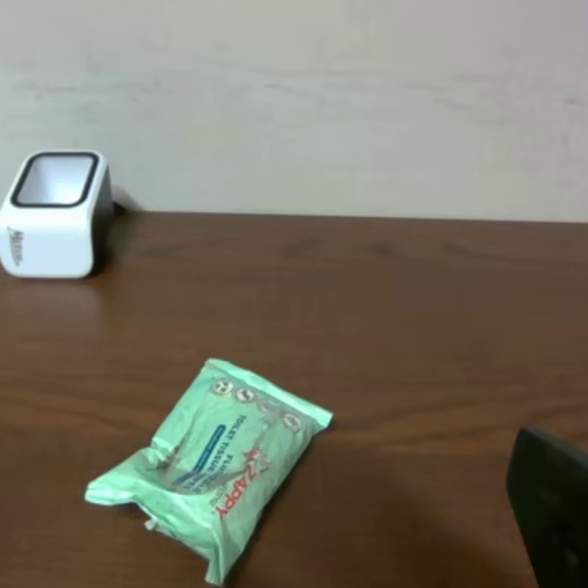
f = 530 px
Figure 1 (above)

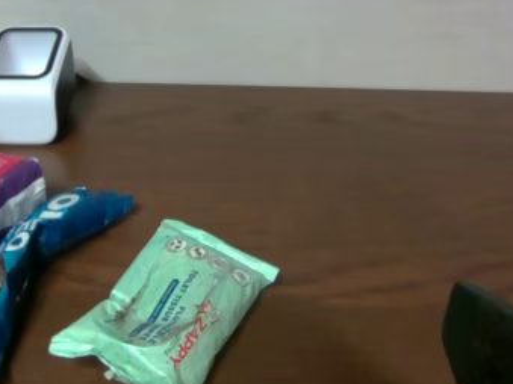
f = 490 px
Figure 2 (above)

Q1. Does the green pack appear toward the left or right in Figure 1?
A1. Left.

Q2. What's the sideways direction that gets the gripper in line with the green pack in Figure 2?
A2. Left.

